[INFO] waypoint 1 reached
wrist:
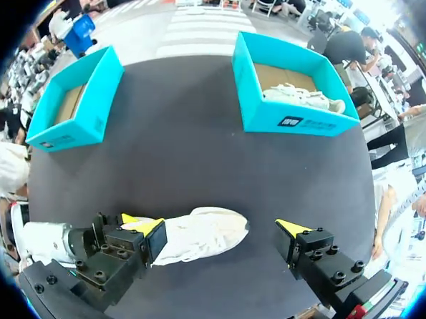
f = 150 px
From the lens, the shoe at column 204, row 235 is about 0.242 m away.
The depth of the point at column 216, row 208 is 0.312 m.
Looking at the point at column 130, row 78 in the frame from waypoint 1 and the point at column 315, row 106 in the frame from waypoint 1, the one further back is the point at column 130, row 78 in the frame from waypoint 1.
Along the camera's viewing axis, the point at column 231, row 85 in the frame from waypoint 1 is 0.429 m out.
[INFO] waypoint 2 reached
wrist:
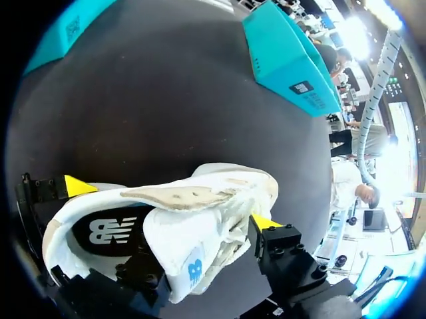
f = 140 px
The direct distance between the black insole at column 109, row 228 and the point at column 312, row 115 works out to 0.635 m.
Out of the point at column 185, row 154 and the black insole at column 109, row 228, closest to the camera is the black insole at column 109, row 228.
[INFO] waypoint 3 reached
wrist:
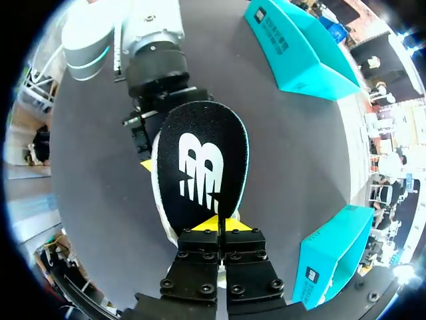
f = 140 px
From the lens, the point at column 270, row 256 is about 0.284 m away.
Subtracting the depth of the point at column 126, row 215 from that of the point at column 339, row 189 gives 0.149 m.
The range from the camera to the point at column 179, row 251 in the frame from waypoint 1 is 0.228 m.
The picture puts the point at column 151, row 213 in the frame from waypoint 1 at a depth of 0.321 m.
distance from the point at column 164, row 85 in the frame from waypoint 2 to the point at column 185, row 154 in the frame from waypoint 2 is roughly 0.107 m
